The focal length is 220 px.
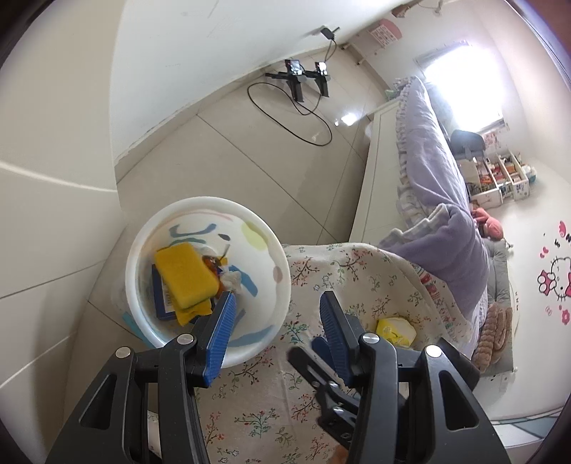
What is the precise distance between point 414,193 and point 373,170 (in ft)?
1.55

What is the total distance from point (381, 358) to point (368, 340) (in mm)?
11

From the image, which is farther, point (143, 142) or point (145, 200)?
point (145, 200)

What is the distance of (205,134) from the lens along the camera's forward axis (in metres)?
0.60

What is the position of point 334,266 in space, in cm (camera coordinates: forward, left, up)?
(32.0, -8.4, -3.9)

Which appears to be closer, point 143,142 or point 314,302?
point 314,302

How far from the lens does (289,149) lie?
0.80 m

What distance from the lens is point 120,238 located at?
0.42m

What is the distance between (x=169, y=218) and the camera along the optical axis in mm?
229

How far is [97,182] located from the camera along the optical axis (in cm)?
18.0

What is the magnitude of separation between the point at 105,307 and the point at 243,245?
1.234ft

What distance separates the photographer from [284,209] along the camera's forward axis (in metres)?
0.73

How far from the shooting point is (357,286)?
0.34m

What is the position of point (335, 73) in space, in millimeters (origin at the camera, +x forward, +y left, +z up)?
(1332, -456, 1335)

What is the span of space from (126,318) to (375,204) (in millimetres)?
861

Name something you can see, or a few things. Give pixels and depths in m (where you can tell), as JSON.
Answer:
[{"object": "yellow sponge", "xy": [185, 275]}, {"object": "floral-covered table", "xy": [271, 399], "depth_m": 0.215}, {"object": "white trash bin", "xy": [142, 250], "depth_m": 0.201}, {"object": "yellow crumpled wrapper", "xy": [396, 332], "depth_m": 0.340}, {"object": "cable", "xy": [319, 101]}]

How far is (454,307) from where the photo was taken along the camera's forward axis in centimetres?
32.3

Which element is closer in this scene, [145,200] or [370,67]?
[145,200]
